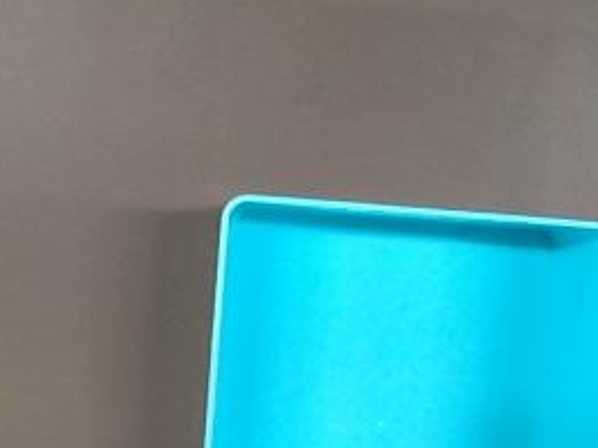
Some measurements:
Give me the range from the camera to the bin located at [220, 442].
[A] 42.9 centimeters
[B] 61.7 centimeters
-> [B] 61.7 centimeters
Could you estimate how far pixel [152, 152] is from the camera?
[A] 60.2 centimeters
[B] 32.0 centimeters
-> [A] 60.2 centimeters
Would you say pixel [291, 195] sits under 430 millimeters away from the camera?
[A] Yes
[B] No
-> [B] No
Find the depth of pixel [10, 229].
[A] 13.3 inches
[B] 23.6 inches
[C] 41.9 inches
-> [B] 23.6 inches
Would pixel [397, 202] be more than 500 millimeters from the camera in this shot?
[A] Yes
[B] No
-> [A] Yes
